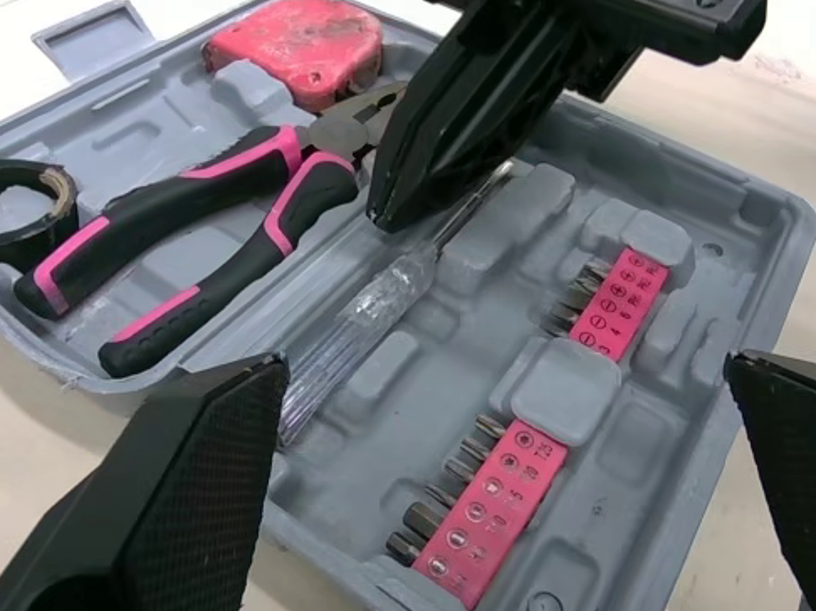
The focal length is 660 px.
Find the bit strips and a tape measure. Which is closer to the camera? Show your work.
Bit strips: pixel (491, 506), depth ≈ 16.0 cm
Tape measure: pixel (294, 49), depth ≈ 26.8 cm
Compare the depths: 16.0 < 26.8
Closer to the camera: bit strips
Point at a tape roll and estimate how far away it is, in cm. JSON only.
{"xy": [27, 177], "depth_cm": 21.6}
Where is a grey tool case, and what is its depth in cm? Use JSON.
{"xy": [711, 249], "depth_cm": 22.9}
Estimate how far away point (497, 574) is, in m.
0.15
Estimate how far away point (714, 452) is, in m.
0.17
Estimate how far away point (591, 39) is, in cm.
18.2
